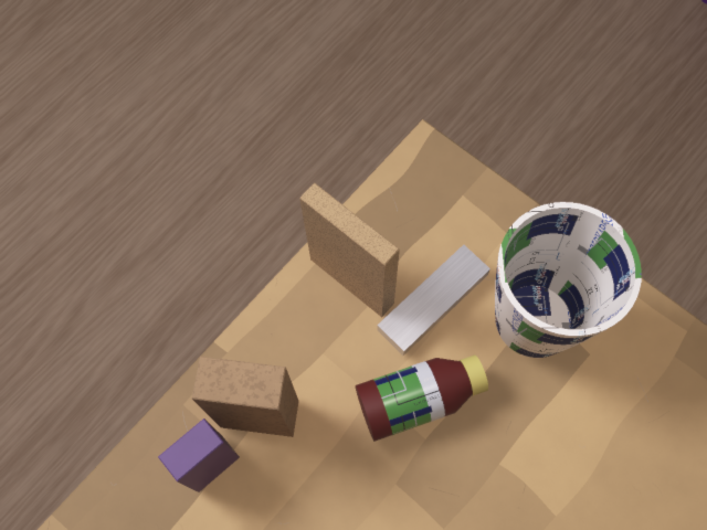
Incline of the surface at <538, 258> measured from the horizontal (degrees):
82
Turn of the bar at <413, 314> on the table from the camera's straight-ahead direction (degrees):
49
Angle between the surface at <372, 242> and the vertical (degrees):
90
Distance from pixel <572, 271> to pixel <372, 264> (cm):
17
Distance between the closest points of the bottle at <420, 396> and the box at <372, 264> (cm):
5
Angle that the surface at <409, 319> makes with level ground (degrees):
0
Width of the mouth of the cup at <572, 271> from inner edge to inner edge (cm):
9
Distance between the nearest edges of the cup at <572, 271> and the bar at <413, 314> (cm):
2
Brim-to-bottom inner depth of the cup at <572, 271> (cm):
13
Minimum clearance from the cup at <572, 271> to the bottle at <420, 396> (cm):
3
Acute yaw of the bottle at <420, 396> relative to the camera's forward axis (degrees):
73
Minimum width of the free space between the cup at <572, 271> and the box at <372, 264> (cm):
7
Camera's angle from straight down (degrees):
20
